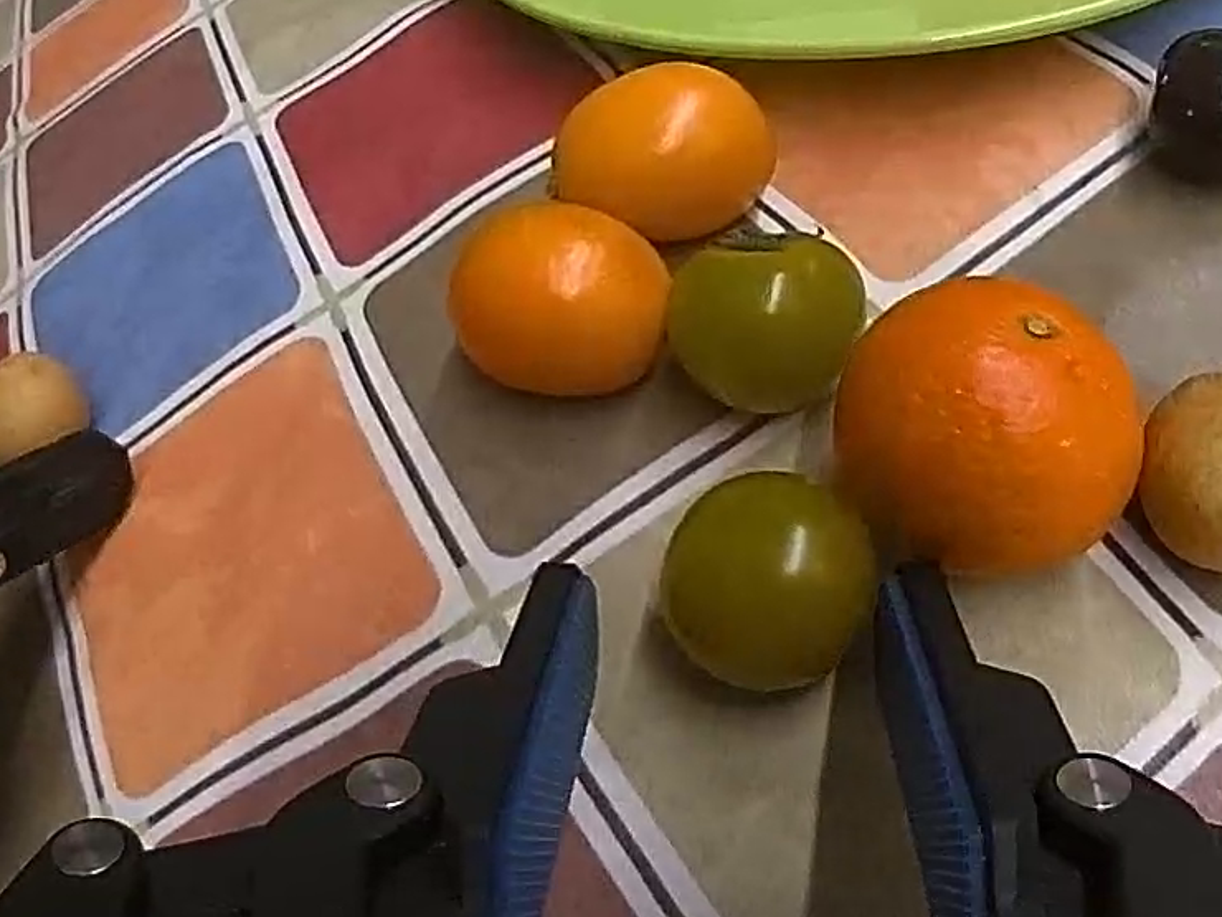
Along the camera's viewing axis, the orange at x=981, y=427 is 11.2 centimeters out.
Along the camera's viewing axis, the green tomato at x=762, y=314 is 14.1 centimeters out.
The width of the orange at x=981, y=427 is 3.7 centimeters.
